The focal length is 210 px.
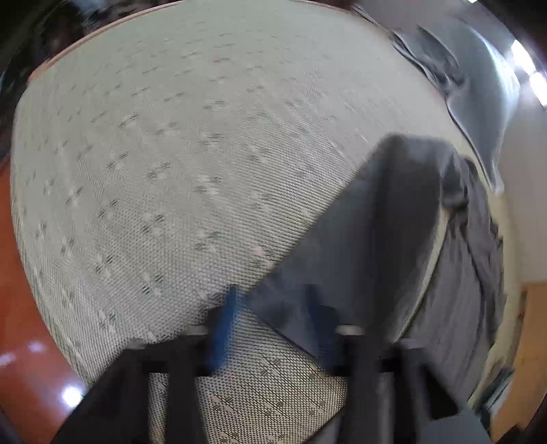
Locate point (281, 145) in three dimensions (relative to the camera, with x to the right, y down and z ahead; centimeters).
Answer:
(0.9, -6.5, 14.1)

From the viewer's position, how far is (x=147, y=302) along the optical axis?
9.8 centimetres

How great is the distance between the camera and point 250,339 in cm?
11.0

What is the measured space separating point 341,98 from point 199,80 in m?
0.143

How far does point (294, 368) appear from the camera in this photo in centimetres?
11.2

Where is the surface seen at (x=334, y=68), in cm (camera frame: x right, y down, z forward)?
(8.2, -21.3, 19.4)

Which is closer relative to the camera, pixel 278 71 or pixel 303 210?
pixel 303 210

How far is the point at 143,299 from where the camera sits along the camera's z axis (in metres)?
0.098

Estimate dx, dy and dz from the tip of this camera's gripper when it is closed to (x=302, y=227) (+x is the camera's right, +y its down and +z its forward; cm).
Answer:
(2.1, -4.0, 0.2)

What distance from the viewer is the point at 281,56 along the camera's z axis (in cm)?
17.0

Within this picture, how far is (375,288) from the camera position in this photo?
13.6 cm

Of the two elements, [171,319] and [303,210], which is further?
[303,210]

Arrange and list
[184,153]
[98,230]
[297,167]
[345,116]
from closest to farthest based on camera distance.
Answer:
1. [98,230]
2. [184,153]
3. [297,167]
4. [345,116]

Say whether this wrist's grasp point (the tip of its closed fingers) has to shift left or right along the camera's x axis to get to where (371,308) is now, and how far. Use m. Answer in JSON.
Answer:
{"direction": "right", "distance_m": 0.073}

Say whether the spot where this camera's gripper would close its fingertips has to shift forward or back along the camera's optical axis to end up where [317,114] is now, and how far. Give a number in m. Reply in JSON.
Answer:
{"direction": "forward", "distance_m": 0.029}

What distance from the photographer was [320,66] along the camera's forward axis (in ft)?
0.609

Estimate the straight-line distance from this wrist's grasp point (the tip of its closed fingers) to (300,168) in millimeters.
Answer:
86

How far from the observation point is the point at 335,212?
0.143m

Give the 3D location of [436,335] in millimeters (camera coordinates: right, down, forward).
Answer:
(180, 107, 154)

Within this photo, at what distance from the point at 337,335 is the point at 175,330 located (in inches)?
3.30

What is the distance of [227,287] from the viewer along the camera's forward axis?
0.368 feet

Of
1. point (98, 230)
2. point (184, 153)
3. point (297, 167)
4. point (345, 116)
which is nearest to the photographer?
point (98, 230)

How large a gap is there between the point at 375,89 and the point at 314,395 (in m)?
0.350

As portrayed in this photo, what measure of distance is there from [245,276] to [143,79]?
18.7 cm

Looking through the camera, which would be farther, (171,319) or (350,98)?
(350,98)

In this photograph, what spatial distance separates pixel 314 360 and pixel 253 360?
0.129 ft

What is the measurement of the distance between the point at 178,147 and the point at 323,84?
165 mm
